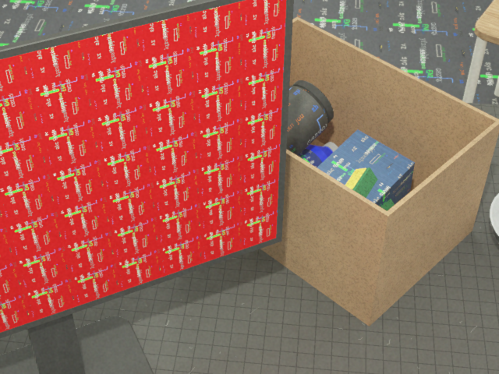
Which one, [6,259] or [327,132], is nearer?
[6,259]

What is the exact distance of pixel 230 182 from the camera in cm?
99.5

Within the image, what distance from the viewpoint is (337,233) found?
1140 millimetres

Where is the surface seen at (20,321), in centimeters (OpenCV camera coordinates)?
(-26.6, 15.6, 99.0)

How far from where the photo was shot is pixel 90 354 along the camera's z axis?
114.8 cm

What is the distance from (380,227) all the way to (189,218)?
0.243 metres

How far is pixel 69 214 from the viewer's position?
0.917 meters

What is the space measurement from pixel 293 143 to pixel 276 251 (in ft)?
0.538

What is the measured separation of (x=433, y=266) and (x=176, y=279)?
1.258 ft

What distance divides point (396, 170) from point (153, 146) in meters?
0.462

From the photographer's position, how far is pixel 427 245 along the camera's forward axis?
1.210 meters

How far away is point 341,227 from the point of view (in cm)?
112.7

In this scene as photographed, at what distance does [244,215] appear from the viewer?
104.4 cm

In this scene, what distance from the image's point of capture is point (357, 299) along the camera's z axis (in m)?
1.185

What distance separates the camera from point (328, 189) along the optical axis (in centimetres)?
110.5

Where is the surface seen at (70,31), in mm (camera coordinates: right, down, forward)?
(-163, -142, 779)

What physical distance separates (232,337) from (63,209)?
37.4 cm

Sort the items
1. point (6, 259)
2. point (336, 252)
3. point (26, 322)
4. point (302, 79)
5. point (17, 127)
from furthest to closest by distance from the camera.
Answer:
point (302, 79), point (336, 252), point (26, 322), point (6, 259), point (17, 127)

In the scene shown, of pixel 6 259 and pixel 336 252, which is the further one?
pixel 336 252

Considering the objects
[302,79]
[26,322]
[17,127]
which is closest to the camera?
[17,127]

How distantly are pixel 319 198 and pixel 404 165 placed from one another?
0.186 m

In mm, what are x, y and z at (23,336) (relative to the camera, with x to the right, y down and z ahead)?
(-312, 207, 1181)

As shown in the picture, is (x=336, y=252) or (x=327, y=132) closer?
(x=336, y=252)
